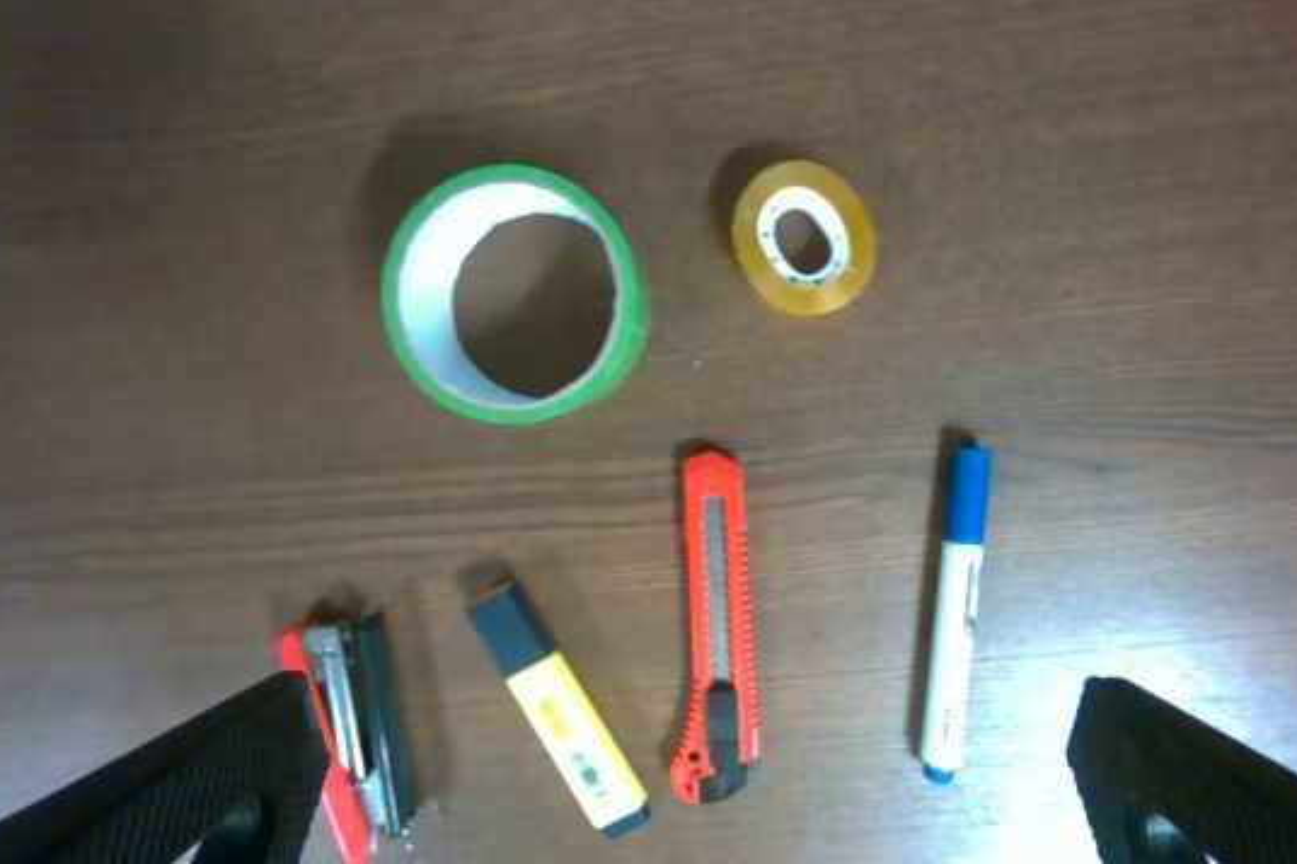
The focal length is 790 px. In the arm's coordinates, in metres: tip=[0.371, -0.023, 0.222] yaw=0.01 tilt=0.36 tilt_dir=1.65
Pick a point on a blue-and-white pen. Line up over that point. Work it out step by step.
Blue-and-white pen: pixel (942, 744)
Where the gripper would land: (719, 477)
Offset right in the picture ≈ 0.092 m
Offset up in the picture ≈ -0.108 m
Picture right, in the arm's axes = (cos(yaw), sin(yaw)) = (cos(0.01), sin(0.01)) = (1.000, 0.010)
Picture up, in the arm's axes = (-sin(yaw), cos(yaw)) = (-0.010, 1.000)
Move = offset right × picture right + offset up × picture up = 0.092 × (1.000, 0.010) + (-0.108) × (-0.010, 1.000) = (0.093, -0.107) m
Goal = tip + move = (0.371, -0.023) + (0.093, -0.107) = (0.464, -0.130) m
Distance to move = √(0.093² + (-0.107)²) = 0.142 m
Lined up to begin with (within 0.02 m)? 0.142 ≥ 0.02, so no
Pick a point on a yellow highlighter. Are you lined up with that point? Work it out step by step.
Yellow highlighter: pixel (540, 678)
Where the gripper would land: (719, 477)
Offset right in the picture ≈ -0.072 m
Offset up in the picture ≈ -0.082 m
Picture right, in the arm's axes = (cos(yaw), sin(yaw)) = (cos(0.01), sin(0.01)) = (1.000, 0.010)
Picture up, in the arm's axes = (-sin(yaw), cos(yaw)) = (-0.010, 1.000)
Move = offset right × picture right + offset up × picture up = -0.072 × (1.000, 0.010) + (-0.082) × (-0.010, 1.000) = (-0.071, -0.083) m
Goal = tip + move = (0.371, -0.023) + (-0.071, -0.083) = (0.300, -0.106) m
Distance to move = √((-0.071)² + (-0.083)²) = 0.109 m
Lined up (within 0.02 m)? 0.109 ≥ 0.02, so no
